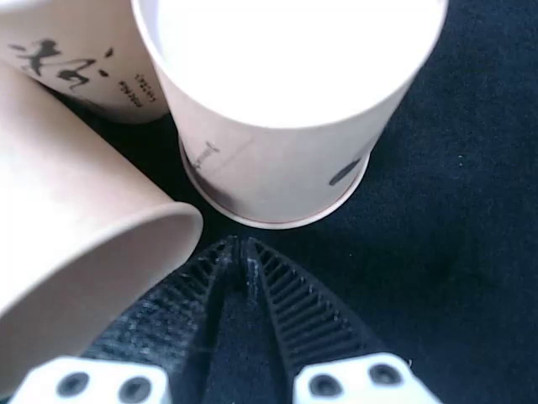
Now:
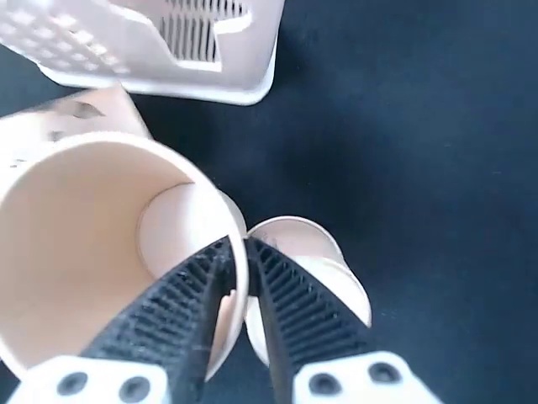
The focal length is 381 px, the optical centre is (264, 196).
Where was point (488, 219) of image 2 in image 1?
out of view
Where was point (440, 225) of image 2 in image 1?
[495, 16]
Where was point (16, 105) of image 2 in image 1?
out of view
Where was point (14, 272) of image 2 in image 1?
out of view
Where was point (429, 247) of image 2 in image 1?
[491, 50]
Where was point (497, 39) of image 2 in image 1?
out of view
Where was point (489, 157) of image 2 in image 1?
out of view
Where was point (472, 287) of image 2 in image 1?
out of view
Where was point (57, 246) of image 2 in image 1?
out of view
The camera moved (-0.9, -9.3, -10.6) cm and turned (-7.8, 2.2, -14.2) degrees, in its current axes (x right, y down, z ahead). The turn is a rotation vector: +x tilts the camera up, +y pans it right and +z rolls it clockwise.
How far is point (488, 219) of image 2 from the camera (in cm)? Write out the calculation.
Match in image 1: out of view, so can't triangulate
Estimated depth ≈ 26.6 cm
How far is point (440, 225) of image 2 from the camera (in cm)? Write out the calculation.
Match in image 1: (495, 16)
Lens distortion: small
With the camera's turn undone = (495, 16) rotated by (7.8, -2.2, 14.2) degrees = (534, 19)
Shift in y = 19 − 225 = -206 px
Pixels from centre = 19 − 196 = -177 px
Depth = (focal length × move down − pixels from centre × move ahead) / shift = (381 × (-9.3) − (-177) × (-10.6)) / (-206) = (-3543.3 − 1876.2) / (-206) = -5419.5 / (-206) = 26.3 cm
